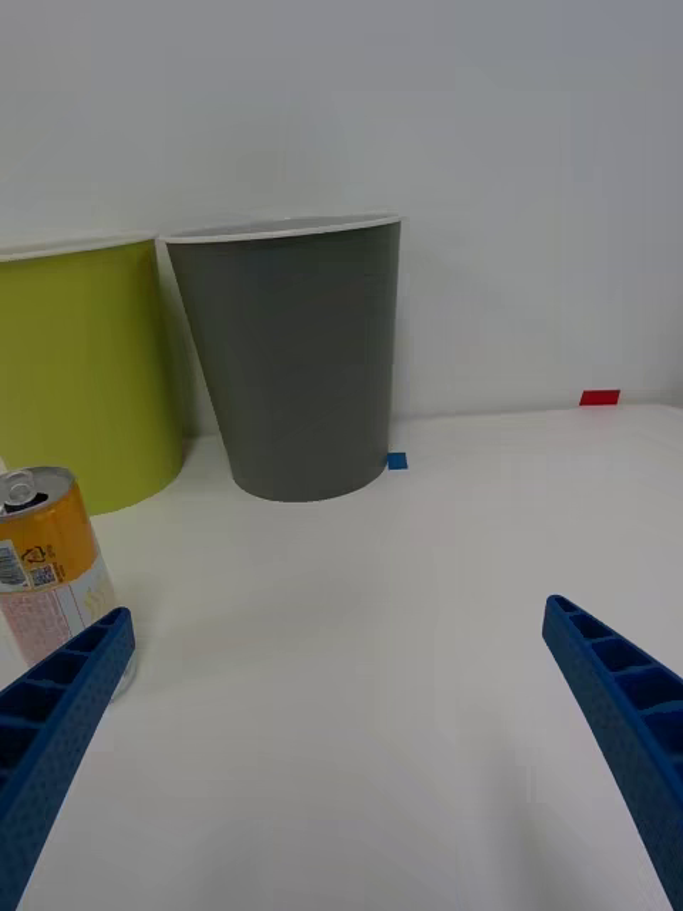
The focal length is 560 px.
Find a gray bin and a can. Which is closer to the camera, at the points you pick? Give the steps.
Gray bin: at (295, 349), depth ≈ 43.1 cm
Can: at (53, 574), depth ≈ 27.1 cm
Comparison: 27.1 < 43.1
Answer: can
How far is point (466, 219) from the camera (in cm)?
56.4
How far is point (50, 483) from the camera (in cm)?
27.8
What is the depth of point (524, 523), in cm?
44.7
